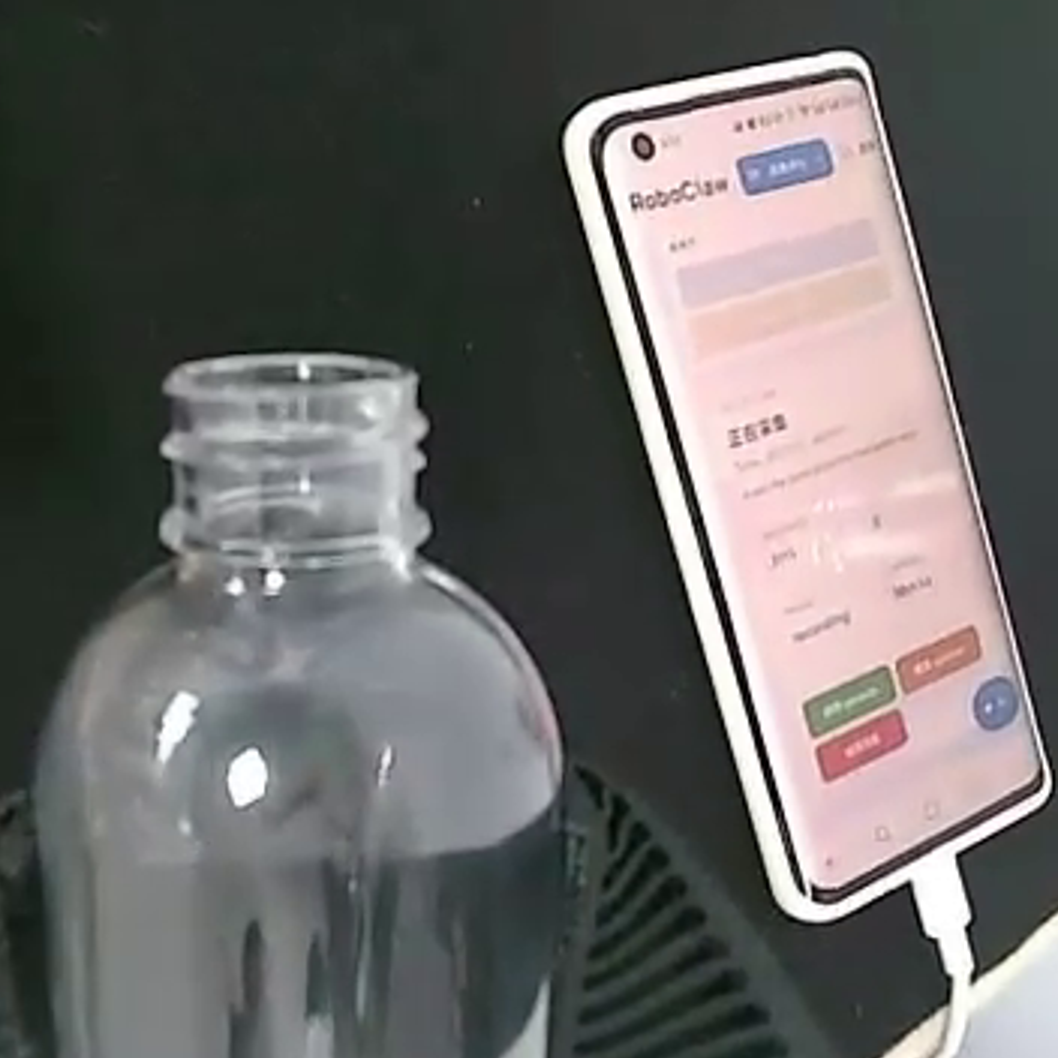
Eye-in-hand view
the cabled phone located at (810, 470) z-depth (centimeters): 26.8
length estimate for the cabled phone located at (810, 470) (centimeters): 16.1
